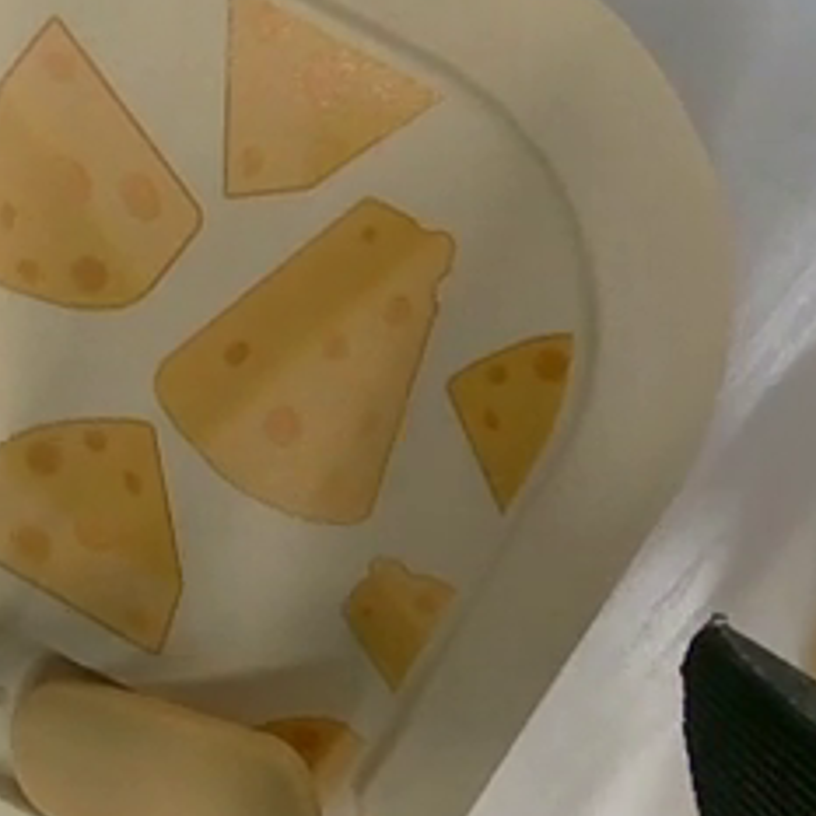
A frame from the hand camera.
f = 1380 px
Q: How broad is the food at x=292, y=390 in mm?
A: 20
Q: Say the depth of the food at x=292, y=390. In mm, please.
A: 134
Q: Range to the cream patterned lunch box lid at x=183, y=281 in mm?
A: 132
